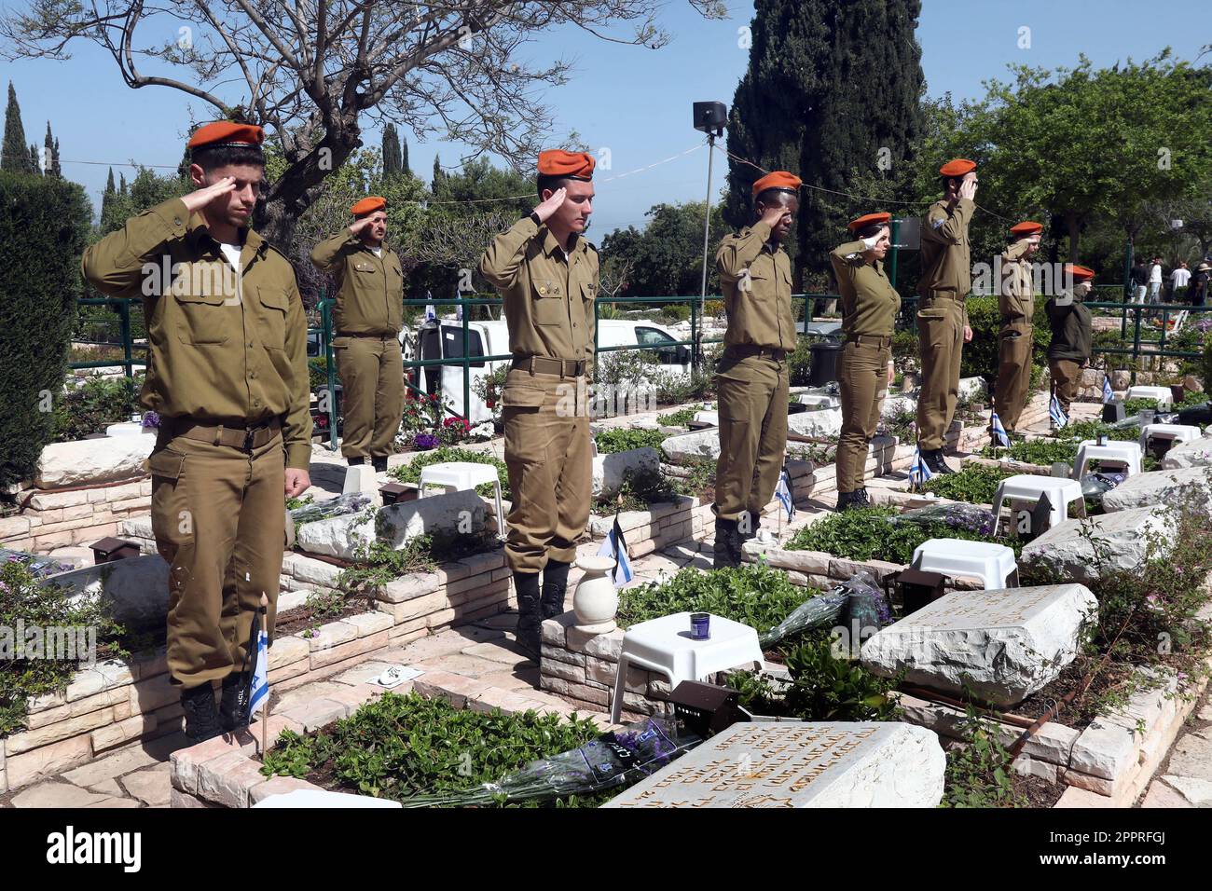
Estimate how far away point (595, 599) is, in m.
4.297
